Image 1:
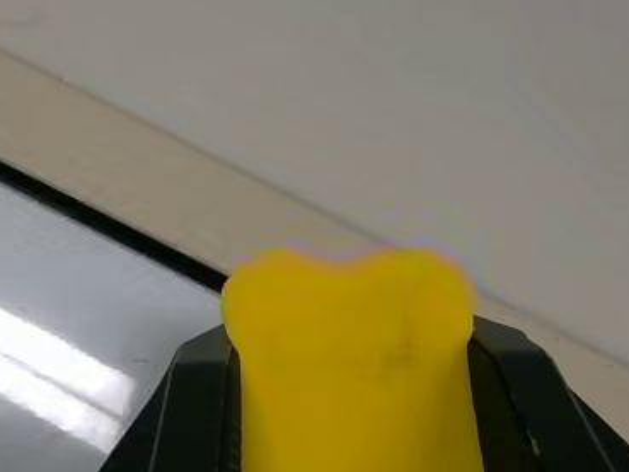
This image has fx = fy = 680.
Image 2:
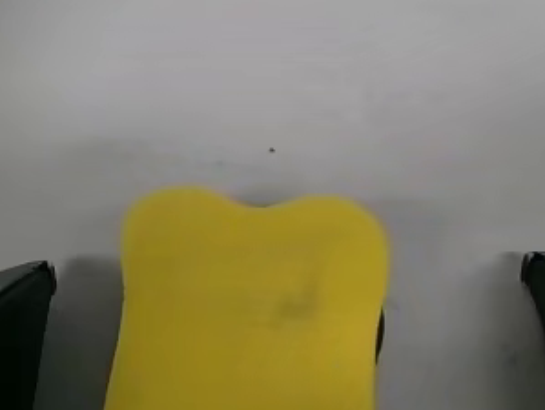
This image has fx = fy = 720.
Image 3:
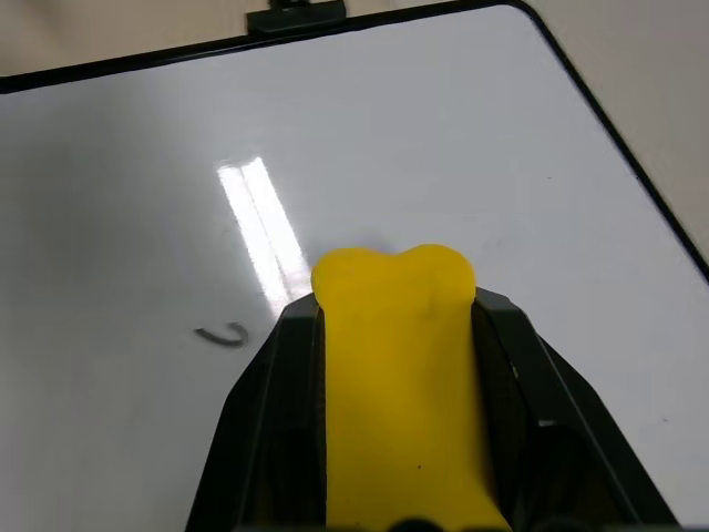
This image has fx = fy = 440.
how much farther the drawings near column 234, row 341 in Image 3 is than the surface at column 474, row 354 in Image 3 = 1 inch
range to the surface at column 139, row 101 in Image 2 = 5 inches
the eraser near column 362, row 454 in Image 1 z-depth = 3 inches
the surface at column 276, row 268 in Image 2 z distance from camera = 4 inches
